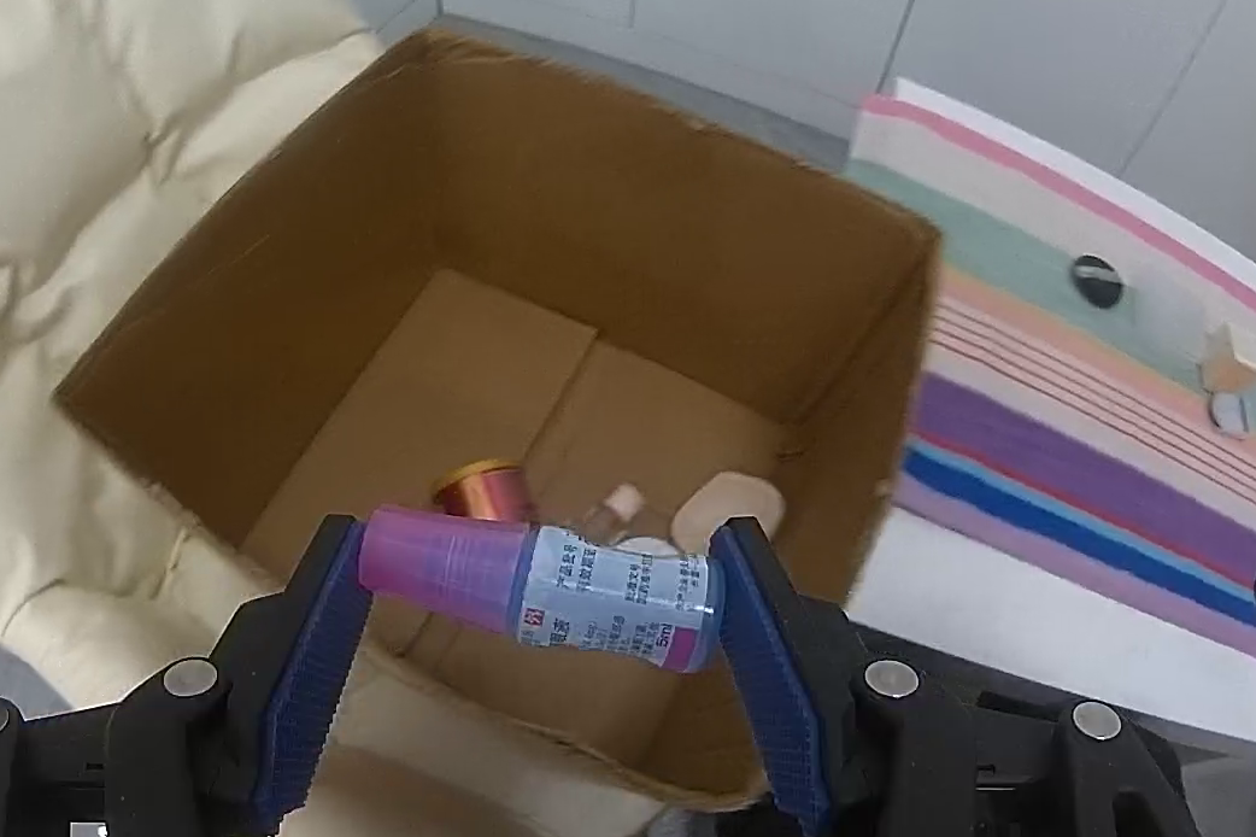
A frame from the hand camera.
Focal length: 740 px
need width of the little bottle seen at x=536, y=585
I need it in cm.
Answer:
1.8 cm
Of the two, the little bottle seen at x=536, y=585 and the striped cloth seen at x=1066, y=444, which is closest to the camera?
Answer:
The little bottle
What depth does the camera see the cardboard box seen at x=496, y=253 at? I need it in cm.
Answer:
51.1 cm
